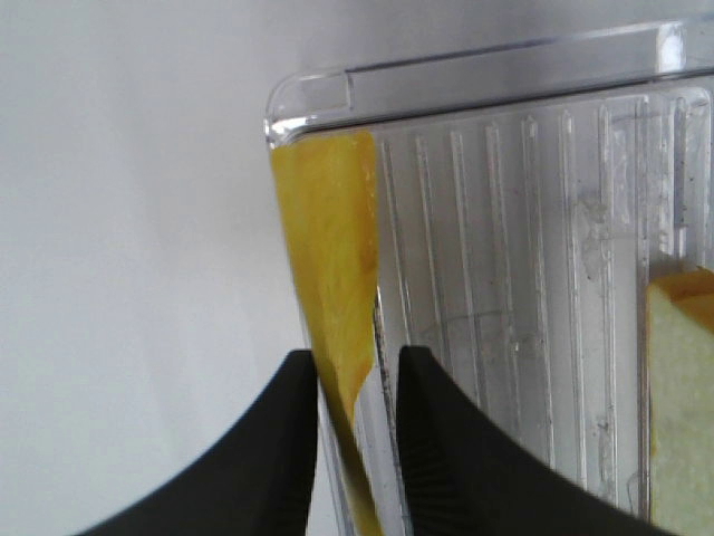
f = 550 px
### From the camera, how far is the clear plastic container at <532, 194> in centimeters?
The depth is 17.9 cm.

